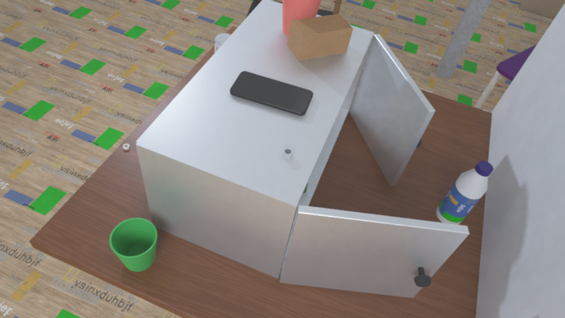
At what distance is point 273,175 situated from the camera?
0.65m

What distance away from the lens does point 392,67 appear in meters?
0.90

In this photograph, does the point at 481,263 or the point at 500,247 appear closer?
the point at 500,247

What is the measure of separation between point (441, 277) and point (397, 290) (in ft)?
0.39

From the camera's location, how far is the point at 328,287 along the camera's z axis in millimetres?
788

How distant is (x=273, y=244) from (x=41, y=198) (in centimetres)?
139.0

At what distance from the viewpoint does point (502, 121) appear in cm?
107.9

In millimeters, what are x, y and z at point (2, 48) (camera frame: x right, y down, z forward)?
(-1527, -603, 2286)

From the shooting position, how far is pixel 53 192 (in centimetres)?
173.8

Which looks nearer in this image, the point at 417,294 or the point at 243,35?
the point at 417,294

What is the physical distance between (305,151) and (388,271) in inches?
10.07

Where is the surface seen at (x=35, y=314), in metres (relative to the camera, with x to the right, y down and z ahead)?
(-0.835, 0.526, 1.419)

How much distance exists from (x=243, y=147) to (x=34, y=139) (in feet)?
5.33

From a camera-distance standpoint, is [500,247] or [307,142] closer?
[307,142]

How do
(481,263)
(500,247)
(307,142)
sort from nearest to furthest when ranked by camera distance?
(307,142)
(500,247)
(481,263)

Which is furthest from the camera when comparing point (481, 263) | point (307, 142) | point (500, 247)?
point (481, 263)

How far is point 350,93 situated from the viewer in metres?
1.08

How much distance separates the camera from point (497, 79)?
1.96m

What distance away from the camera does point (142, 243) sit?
0.80m

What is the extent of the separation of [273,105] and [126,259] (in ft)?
1.20

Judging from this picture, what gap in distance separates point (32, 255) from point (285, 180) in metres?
1.34

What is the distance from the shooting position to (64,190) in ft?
5.74

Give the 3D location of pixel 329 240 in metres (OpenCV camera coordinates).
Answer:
(0.074, 0.129, 0.662)
